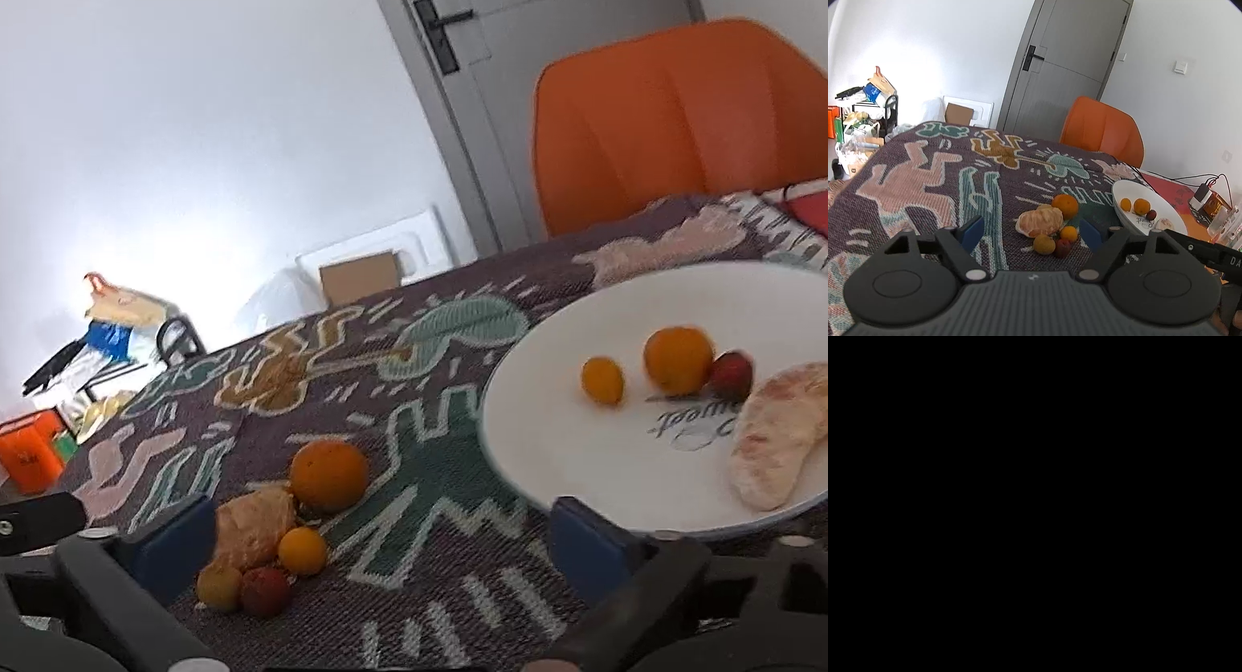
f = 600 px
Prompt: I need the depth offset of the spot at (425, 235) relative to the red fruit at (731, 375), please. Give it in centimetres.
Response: 151.9cm

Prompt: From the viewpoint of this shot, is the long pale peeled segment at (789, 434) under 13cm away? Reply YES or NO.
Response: NO

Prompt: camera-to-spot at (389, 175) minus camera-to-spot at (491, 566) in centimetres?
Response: 149.8cm

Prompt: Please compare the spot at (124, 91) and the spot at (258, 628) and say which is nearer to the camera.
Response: the spot at (258, 628)

